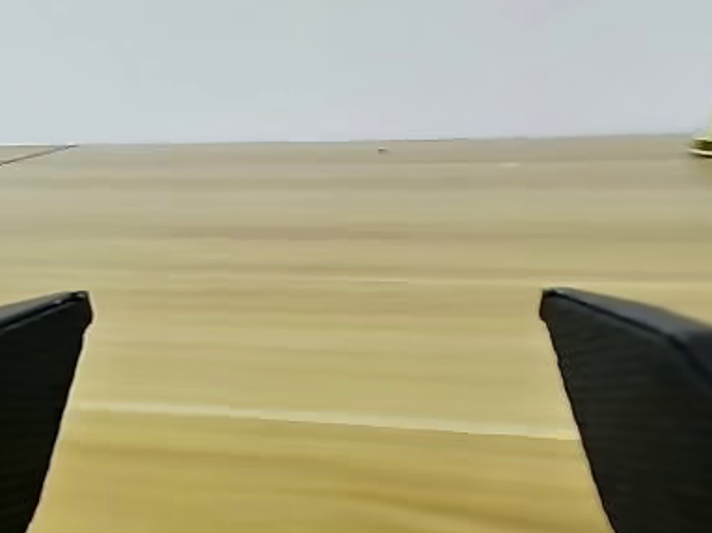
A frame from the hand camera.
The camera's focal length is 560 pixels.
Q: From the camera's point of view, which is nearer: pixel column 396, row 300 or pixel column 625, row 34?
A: Pixel column 396, row 300 is closest.
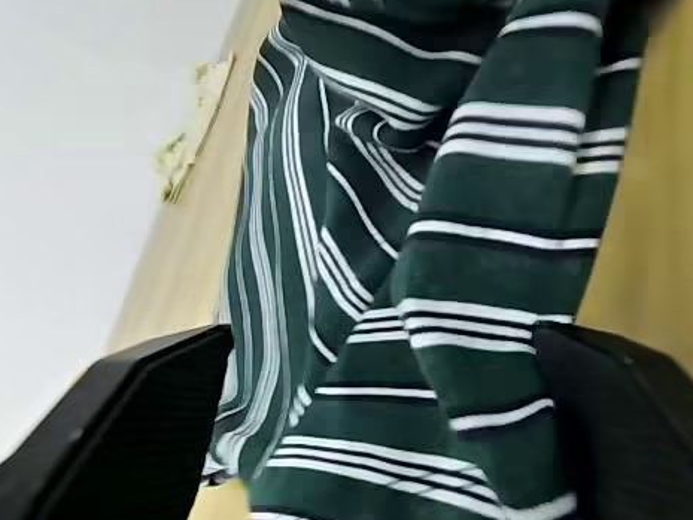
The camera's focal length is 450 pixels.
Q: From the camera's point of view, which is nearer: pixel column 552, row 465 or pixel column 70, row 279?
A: Pixel column 552, row 465 is closest.
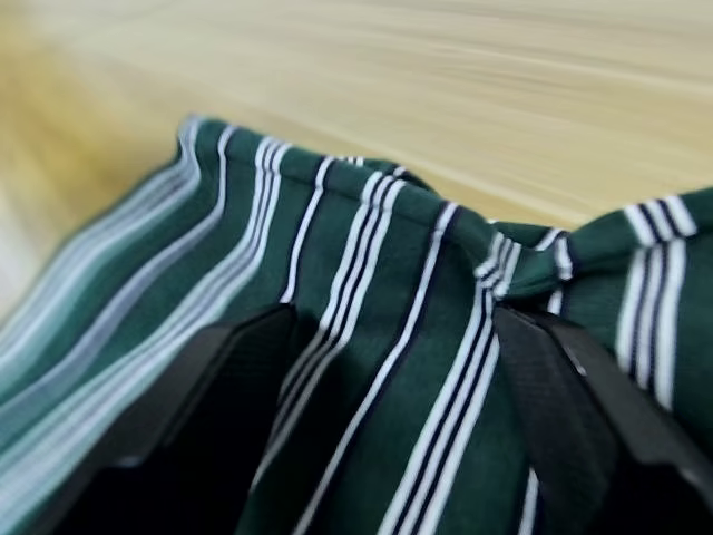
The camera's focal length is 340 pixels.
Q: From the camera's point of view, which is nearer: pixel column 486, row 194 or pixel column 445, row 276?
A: Pixel column 445, row 276 is closest.
